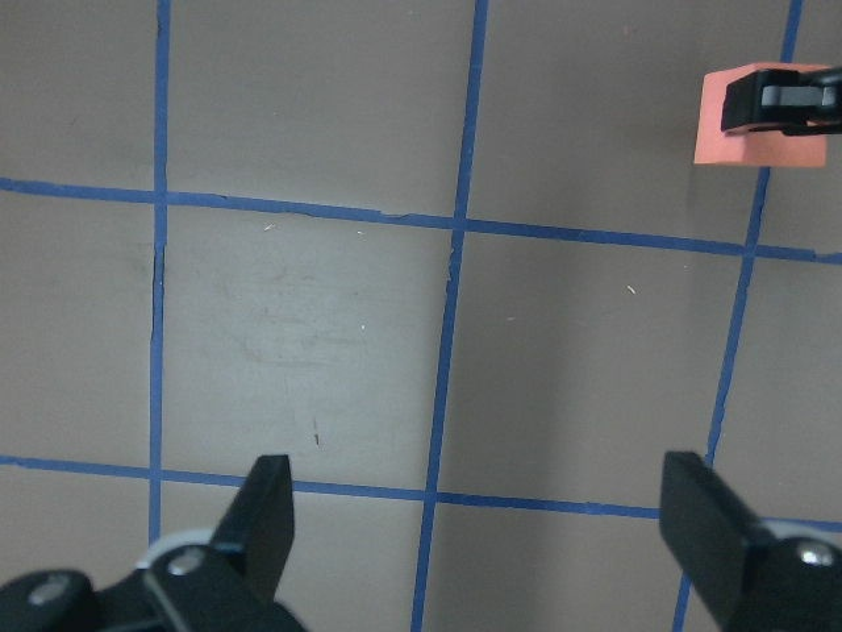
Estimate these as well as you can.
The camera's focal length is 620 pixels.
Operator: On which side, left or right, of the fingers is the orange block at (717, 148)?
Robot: right
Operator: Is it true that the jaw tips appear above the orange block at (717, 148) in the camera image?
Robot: no
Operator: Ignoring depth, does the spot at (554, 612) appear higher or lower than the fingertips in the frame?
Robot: lower
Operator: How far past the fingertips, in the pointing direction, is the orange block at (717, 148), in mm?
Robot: 296 mm
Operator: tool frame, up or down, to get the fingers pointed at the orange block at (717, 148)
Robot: up
